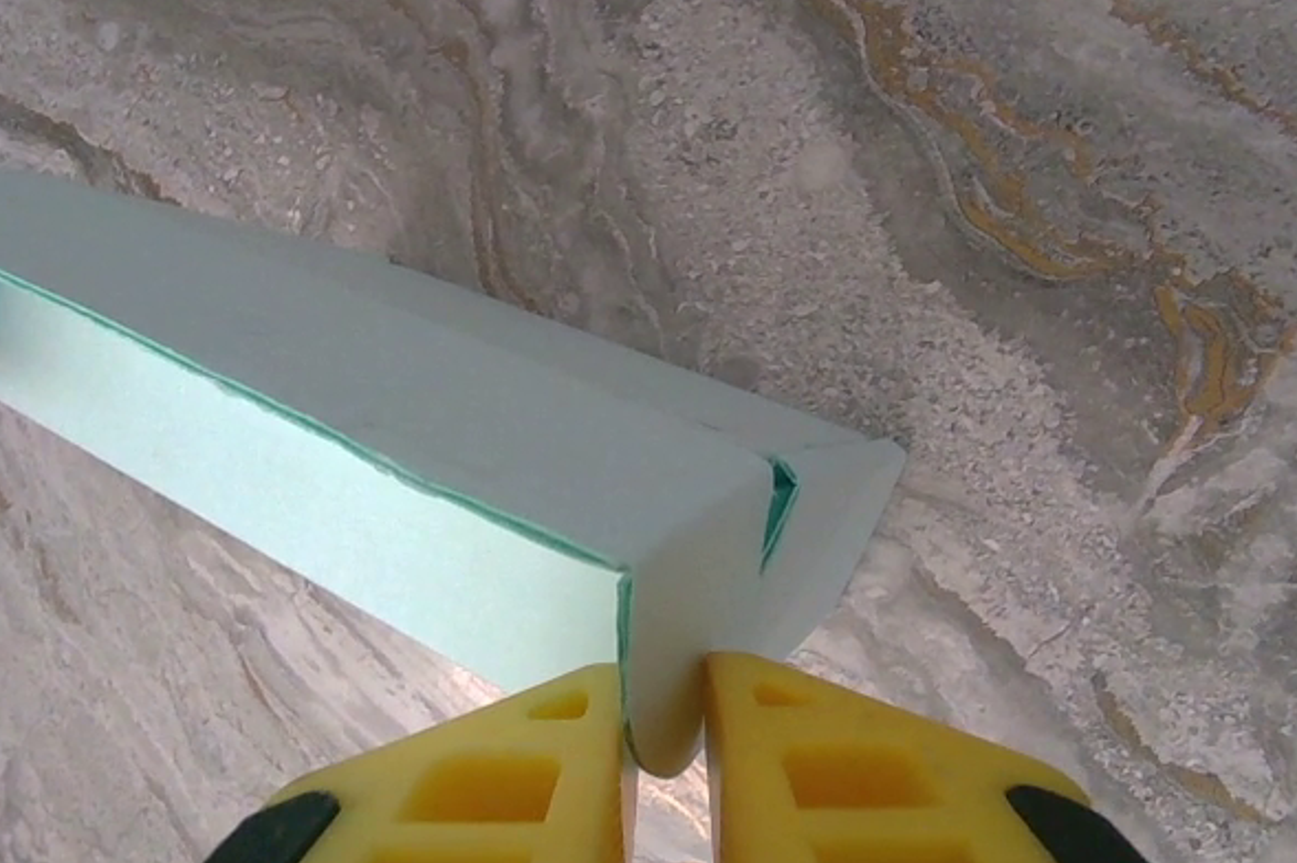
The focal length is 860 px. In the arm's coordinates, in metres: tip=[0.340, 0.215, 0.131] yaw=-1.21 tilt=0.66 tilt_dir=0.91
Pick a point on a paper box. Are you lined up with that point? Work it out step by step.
Paper box: pixel (533, 494)
Spot straight below the gripper: (671, 698)
Offset right in the picture ≈ -0.010 m
Offset up in the picture ≈ 0.023 m
Picture right, in the arm's axes = (cos(yaw), sin(yaw)) = (cos(-1.21), sin(-1.21)) = (0.353, -0.936)
Picture up, in the arm's axes = (-sin(yaw), cos(yaw)) = (0.936, 0.353)
Move = offset right * picture right + offset up * picture up = -0.010 * (0.353, -0.936) + 0.023 * (0.936, 0.353) = (0.018, 0.017) m
Target = tip + move = (0.340, 0.215) + (0.018, 0.017) = (0.358, 0.232) m
Length of the move = sqrt(0.018^2 + 0.017^2) = 0.025 m
Lined up (within 0.02 m)? 0.025 >= 0.02, so no
